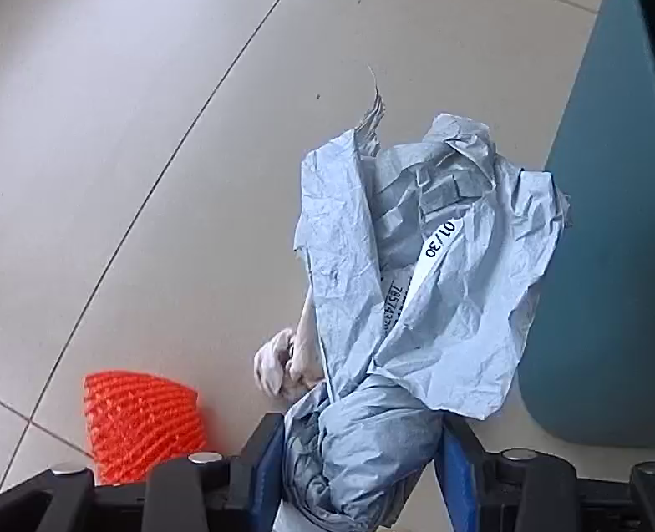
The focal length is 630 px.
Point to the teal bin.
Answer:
[643,372]

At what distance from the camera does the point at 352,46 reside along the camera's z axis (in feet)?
1.802

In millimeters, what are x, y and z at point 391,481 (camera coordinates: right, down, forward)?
(13, 44, 121)

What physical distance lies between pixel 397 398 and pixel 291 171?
388mm

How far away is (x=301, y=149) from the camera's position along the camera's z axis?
504mm

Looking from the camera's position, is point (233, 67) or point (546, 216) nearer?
point (546, 216)

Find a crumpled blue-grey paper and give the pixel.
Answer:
(418, 273)

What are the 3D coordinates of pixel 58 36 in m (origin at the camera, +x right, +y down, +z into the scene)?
(-0.286, -0.241, 0.580)

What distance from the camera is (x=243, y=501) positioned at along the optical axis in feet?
0.310

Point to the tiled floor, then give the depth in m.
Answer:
[167, 73], 0.546 m

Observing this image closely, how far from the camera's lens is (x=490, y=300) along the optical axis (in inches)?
4.89

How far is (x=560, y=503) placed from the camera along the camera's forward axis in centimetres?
8.1

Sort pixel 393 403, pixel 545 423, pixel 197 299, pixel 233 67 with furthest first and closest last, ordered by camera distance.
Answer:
1. pixel 233 67
2. pixel 197 299
3. pixel 545 423
4. pixel 393 403

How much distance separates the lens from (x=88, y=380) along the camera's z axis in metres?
0.383

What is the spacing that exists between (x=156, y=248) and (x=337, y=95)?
202 mm

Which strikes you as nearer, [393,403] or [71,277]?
[393,403]

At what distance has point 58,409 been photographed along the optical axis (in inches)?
16.65

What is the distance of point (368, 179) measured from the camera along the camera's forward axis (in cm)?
14.2

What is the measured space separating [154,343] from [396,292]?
341 millimetres

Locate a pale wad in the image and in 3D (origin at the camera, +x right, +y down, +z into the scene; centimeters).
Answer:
(286,361), at (-2.7, 6.1, 39.9)

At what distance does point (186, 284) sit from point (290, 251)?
0.082 m
